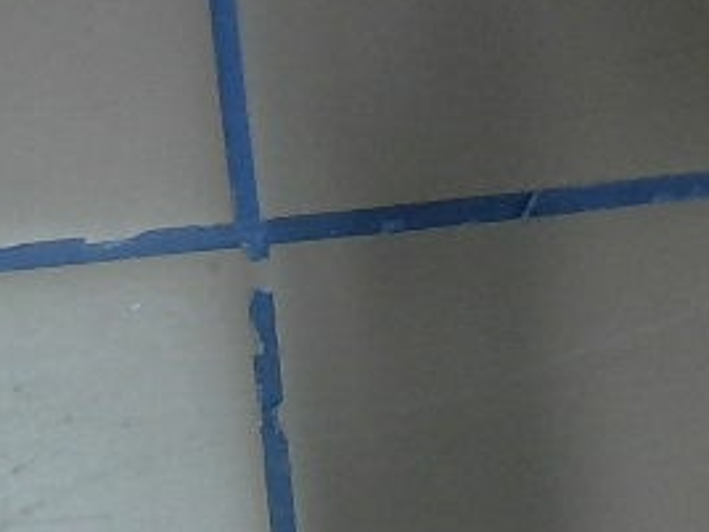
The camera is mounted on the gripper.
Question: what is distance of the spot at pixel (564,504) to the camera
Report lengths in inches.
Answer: around 19.1 in

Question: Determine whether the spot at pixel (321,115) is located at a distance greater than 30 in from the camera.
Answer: no

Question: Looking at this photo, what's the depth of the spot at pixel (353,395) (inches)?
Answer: around 18.7 in

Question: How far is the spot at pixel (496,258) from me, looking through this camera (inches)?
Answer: around 18.7 in

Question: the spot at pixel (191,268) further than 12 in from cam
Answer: yes

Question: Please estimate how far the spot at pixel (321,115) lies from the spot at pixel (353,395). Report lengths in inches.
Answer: around 4.2 in

